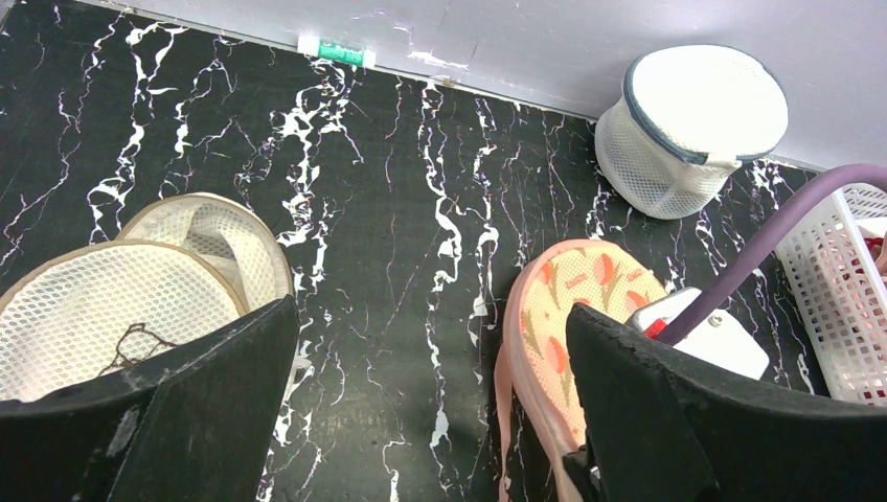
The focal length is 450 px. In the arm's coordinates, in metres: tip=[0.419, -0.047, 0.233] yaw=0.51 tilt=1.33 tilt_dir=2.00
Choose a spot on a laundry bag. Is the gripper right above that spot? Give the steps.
Laundry bag: at (697, 119)
Spot straight below the gripper: (339, 398)
Error right in the image ≈ 0.296 m
Error up in the image ≈ 0.253 m
Image right, in the arm's axes = (cos(yaw), sin(yaw)) = (cos(0.51), sin(0.51)) = (0.873, 0.488)
Image up, in the arm's axes = (-sin(yaw), cos(yaw)) = (-0.488, 0.873)
Move = error right * image right + error up * image up = 0.296 * (0.873, 0.488) + 0.253 * (-0.488, 0.873) = (0.135, 0.365) m
New position = tip + move = (0.419, -0.047) + (0.135, 0.365) = (0.554, 0.318) m
Distance to move = sqrt(0.135^2 + 0.365^2) = 0.389 m
Lined up (within 0.02 m)? 0.389 >= 0.02, so no
